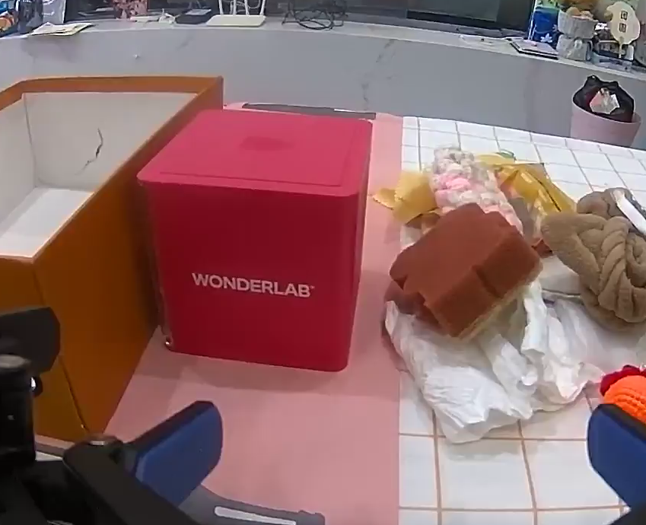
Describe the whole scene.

A red box with a lid stands beside an open orange-brown box with a white interior. To the right is a pile with a brown block-like object, crumpled white material, yellow packaging and a tan knotted item. Dark gripper parts with blue tips show at the bottom, and a grey ledge with assorted items runs along the back.

Along the viewing direction, how far away is the open orange box located at (97, 291) in cm?

27.3

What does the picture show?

A gripper's view of a table with a red lidded box, an open orange-brown box and a pile of soft items.

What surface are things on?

A pink mat and a white grid-patterned surface

